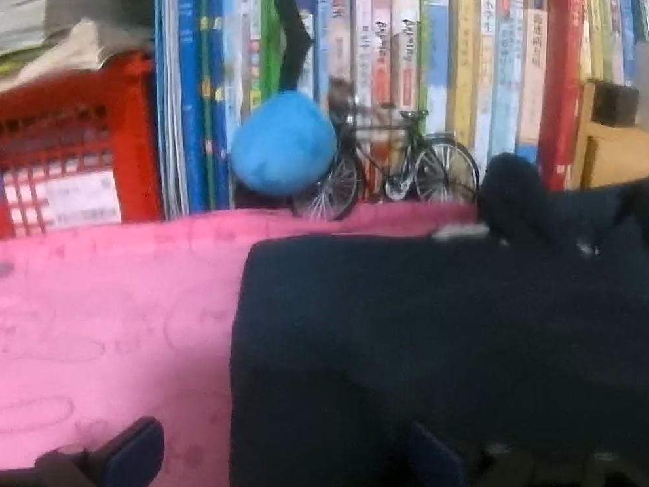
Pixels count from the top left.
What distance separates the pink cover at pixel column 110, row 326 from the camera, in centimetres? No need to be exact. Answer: Its depth is about 25 centimetres.
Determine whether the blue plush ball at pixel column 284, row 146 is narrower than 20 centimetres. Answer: yes
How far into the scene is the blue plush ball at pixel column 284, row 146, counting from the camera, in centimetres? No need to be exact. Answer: Its depth is about 32 centimetres.
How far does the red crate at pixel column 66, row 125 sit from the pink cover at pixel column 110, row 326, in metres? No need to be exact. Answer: ~0.17 metres
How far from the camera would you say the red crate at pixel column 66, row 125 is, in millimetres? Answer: I'd estimate 312 millimetres.
